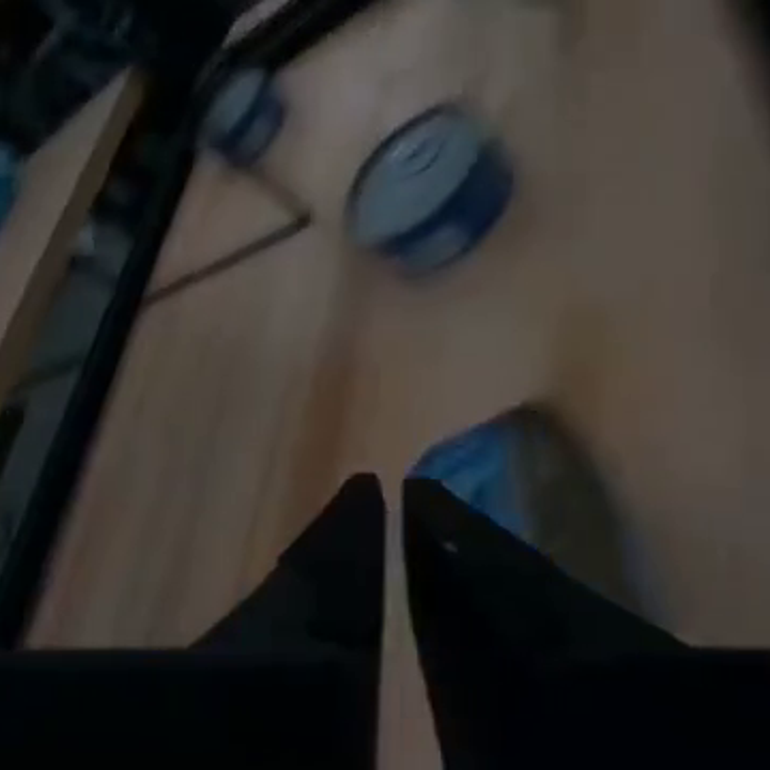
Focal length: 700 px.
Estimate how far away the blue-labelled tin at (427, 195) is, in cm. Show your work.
Physical size ≈ 7.7 cm
Edges: (374, 249), (489, 134)
Size in the image = √((489 − 374)² + (249 − 134)²) = 163 px
Distance from the camera = focal length × physical size / size in the image = 700 × 7.7 / 163 = 33.1 cm
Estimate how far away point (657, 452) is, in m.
0.234
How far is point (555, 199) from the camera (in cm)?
32.2
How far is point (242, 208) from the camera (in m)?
0.552
